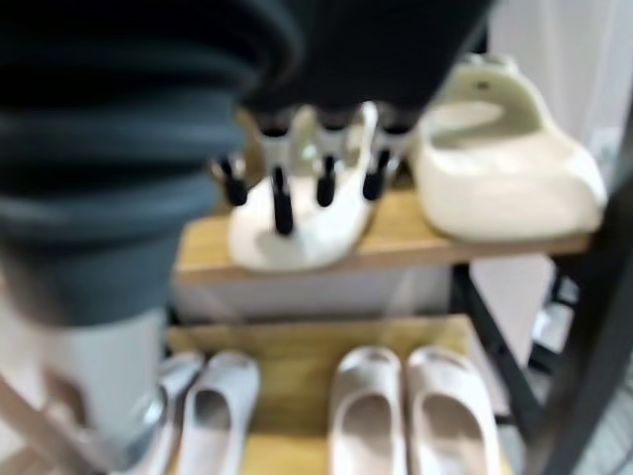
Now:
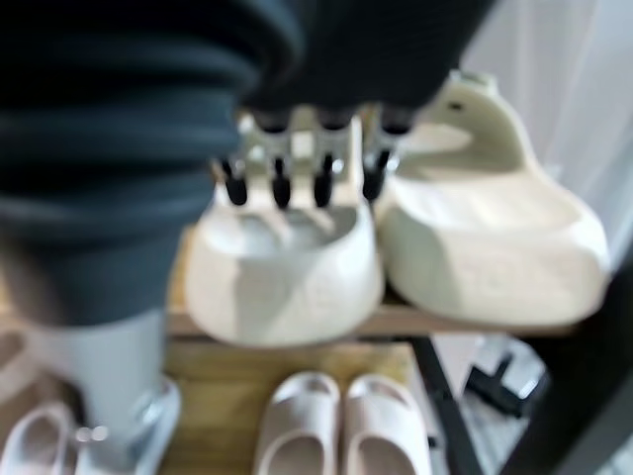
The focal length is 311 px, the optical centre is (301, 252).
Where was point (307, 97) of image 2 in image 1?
on the gripper
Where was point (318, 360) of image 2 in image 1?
[376, 335]
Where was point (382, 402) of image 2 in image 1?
[441, 367]
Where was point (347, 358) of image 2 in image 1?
[405, 332]
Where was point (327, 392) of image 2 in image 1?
[388, 361]
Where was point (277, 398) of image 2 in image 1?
[342, 368]
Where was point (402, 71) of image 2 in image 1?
on the gripper
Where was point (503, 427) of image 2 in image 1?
hidden
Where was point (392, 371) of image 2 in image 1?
[450, 342]
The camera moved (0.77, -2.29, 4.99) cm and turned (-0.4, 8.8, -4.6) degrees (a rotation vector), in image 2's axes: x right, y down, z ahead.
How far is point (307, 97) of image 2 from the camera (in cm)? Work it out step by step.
Match in image 1: it moves with the camera, so can't triangulate
Estimated depth ≈ 8.2 cm
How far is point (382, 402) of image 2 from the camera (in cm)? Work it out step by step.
Match in image 1: (441, 367)
Lens distortion: small
Corrected for the turn = (441, 367) rotated by (0.4, -8.8, 4.6) degrees = (378, 367)
Parallax in y = 367 - 402 = -35 px
Pixels from centre = 367 - 252 = 115 px
Depth = (focal length · move down - pixels from centre · move ahead) / parallax = (311 · (-2.29) - 115 · 4.99) / (-35) = (-712.19 - 573.85) / (-35) = -1286.04 / (-35) = 36.7 cm
